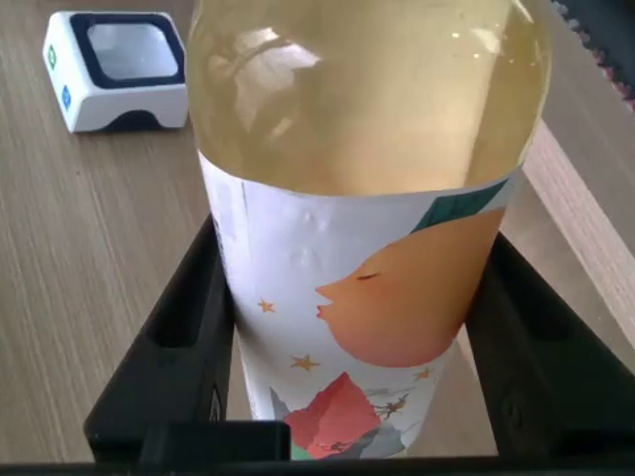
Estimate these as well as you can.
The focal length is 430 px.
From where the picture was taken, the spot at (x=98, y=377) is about 31 cm away.
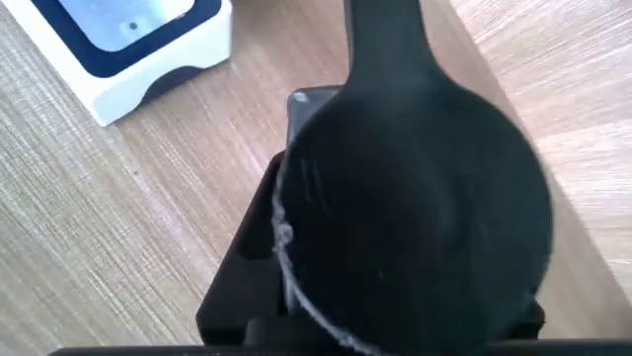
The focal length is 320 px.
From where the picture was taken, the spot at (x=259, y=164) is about 26 cm away.
